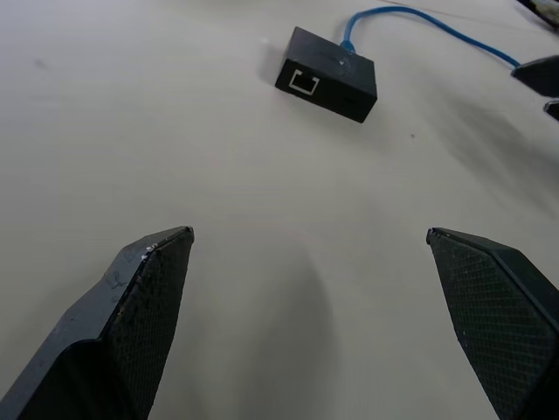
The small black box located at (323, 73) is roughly 2.1 in across.
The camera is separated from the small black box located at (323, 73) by 7.1 in.
